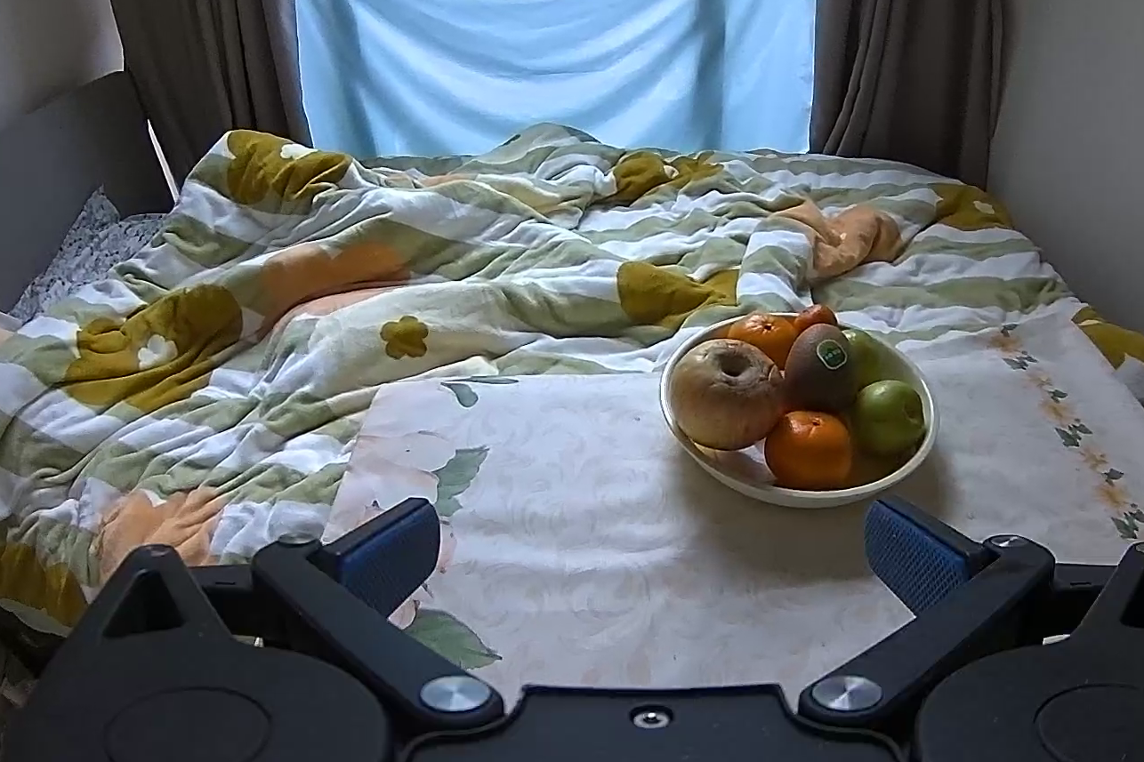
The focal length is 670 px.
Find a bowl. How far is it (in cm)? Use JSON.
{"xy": [741, 471], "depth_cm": 41.6}
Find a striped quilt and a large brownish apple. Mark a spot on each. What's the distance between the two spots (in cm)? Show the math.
Striped quilt: at (188, 404), depth ≈ 76.6 cm
Large brownish apple: at (727, 388), depth ≈ 39.5 cm
Offset across the image ≈ 69.6 cm
Depth offset = 76.6 − 39.5 = 37.1 cm
Straight-line distance = √(offset across the image² + depth offset²) = √(69.6² + 37.1²) = 78.9 cm
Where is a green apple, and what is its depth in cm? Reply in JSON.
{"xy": [890, 423], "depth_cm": 42.0}
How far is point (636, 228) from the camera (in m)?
1.149
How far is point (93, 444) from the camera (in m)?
0.654
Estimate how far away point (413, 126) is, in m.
1.563
